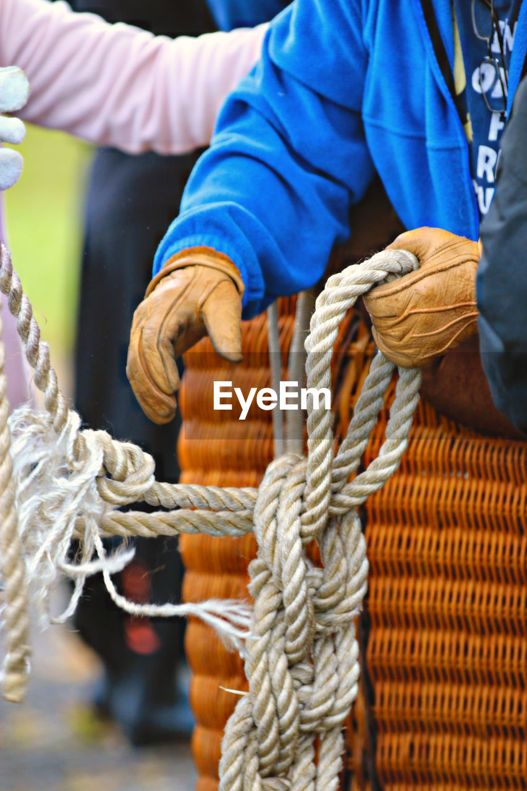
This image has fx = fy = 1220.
[request] How far is the tan leather glove at 182,324 from me, looking through this camera? Report lengths in m.
[reply] Somewhere near 1.25 m.
[request] How wide is the tan leather glove at 182,324 where the fingers would close on it? Report lengths in m.
[reply] Best guess: 0.12 m.
